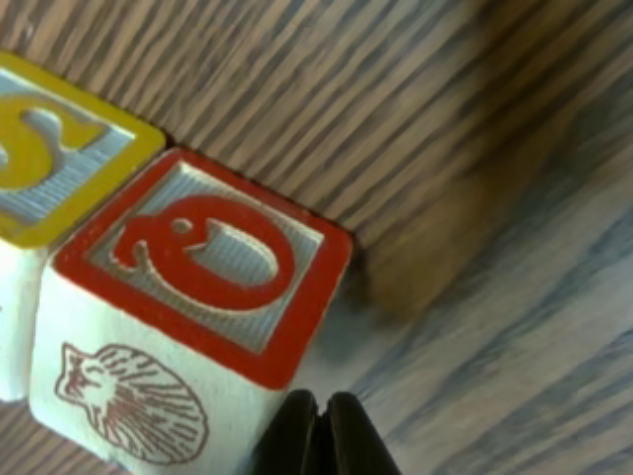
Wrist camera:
Q1. What's the distance from my viewpoint to the surface at x=614, y=424?
(1) 6.8 centimeters (2) 9.7 centimeters (3) 19.9 centimeters (4) 13.9 centimeters
A1. 2

Q2. Give an estimate of the distance between the surface at x=477, y=202 and the surface at x=38, y=357.
(1) 3.7 centimeters (2) 5.9 centimeters
A2. 2

Q3. What distance is the surface at x=97, y=4 from the camera at?
(1) 3.8 centimeters (2) 1.7 centimeters (3) 8.3 centimeters (4) 18.1 centimeters
A3. 3

